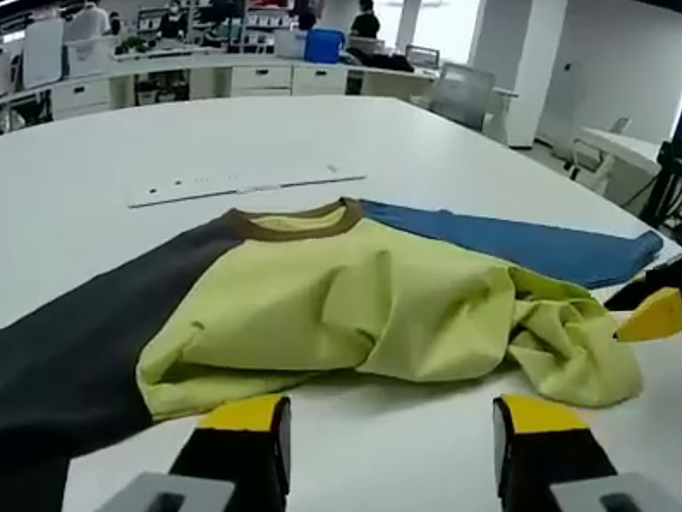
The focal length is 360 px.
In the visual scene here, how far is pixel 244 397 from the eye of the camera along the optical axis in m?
0.178

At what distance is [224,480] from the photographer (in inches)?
2.67

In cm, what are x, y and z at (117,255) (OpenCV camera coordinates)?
(-19.4, 0.1, 27.1)

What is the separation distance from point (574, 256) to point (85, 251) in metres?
0.496

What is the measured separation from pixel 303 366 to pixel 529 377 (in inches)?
5.53

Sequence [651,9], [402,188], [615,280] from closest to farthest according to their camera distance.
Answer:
[615,280] → [402,188] → [651,9]

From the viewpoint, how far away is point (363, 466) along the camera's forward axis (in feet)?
0.503

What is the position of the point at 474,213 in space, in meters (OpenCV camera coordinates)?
(0.157, -0.050, 0.406)

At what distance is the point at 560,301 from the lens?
22.0 centimetres

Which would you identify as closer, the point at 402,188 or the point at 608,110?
the point at 402,188

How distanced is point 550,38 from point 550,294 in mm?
4853

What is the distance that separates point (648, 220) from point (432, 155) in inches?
23.81

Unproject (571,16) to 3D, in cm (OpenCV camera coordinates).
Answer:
(319.0, -348.6, 356.8)

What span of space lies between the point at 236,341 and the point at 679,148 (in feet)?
3.076

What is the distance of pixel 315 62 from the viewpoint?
226.1 centimetres

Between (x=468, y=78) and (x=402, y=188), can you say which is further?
(x=468, y=78)

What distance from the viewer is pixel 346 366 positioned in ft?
0.629

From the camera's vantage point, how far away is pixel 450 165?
0.551 m

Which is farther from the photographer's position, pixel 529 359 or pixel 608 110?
pixel 608 110

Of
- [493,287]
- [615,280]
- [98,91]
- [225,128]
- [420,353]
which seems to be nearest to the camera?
[420,353]

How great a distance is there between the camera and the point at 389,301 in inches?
7.57

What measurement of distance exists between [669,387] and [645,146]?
2571 millimetres

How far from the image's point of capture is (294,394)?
7.35 inches
